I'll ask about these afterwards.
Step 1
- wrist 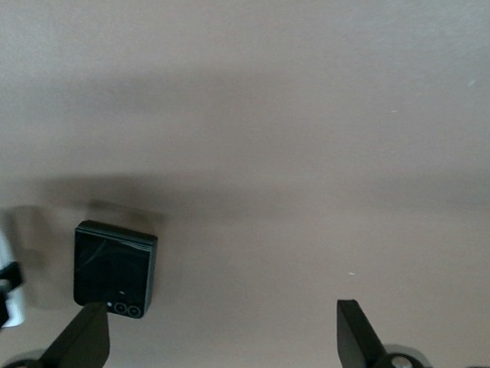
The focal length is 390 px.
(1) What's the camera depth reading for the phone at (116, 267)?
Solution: 13.9 inches.
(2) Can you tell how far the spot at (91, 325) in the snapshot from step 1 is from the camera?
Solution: 5.4 inches.
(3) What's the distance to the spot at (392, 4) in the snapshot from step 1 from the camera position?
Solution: 10.7 inches.
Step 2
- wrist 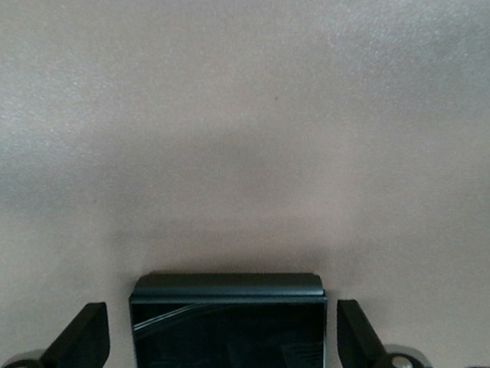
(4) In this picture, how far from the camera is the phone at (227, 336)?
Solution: 5.7 inches.
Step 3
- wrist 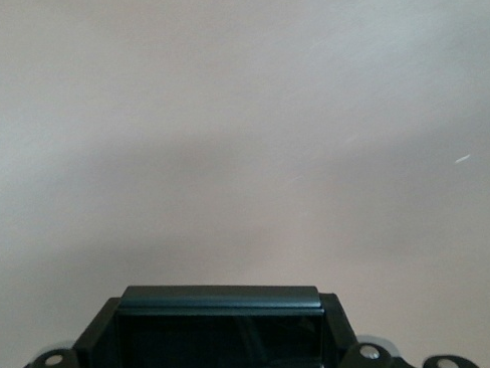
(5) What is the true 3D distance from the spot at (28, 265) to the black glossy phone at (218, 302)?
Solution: 10.8 inches.
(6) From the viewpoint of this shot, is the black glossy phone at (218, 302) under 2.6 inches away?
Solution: No.
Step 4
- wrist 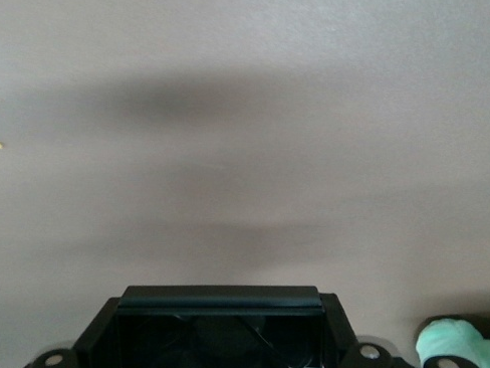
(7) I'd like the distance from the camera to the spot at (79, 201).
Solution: 9.4 inches.
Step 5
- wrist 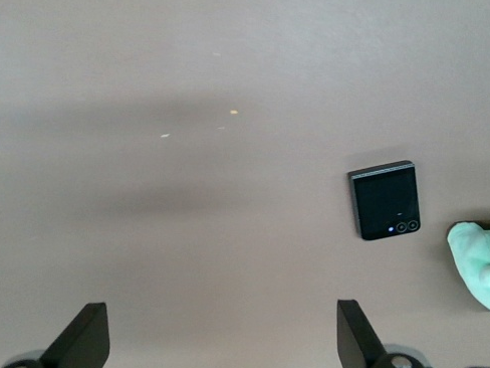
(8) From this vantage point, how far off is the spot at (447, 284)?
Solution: 19.0 inches.
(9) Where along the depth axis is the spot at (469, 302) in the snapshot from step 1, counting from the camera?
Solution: 13.4 inches.
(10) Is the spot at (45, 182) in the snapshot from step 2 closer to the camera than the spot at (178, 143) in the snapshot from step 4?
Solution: Yes.
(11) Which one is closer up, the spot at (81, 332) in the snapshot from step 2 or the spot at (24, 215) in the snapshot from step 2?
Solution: The spot at (81, 332) in the snapshot from step 2.
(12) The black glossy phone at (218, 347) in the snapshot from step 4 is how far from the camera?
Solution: 5.5 inches.
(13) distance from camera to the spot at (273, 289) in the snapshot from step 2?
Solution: 5.7 inches.
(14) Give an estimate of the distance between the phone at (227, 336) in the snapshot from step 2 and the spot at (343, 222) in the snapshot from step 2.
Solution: 2.4 inches.
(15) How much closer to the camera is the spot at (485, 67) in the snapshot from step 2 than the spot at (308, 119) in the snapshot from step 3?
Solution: 7.3 inches.
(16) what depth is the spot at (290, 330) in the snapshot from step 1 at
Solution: 14.6 inches.
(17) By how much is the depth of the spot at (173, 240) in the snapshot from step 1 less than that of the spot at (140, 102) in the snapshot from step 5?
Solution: 2.5 inches.
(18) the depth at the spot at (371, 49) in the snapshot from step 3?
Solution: 12.3 inches.
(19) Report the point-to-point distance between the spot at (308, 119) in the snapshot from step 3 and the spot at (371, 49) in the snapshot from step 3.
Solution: 3.0 inches.
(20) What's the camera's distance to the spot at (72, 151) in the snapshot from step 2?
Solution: 5.8 inches.
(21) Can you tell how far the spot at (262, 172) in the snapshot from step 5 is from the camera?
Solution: 17.4 inches.
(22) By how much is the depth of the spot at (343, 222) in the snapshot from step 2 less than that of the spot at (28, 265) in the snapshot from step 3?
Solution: 7.6 inches.
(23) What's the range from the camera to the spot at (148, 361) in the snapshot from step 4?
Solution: 5.6 inches.
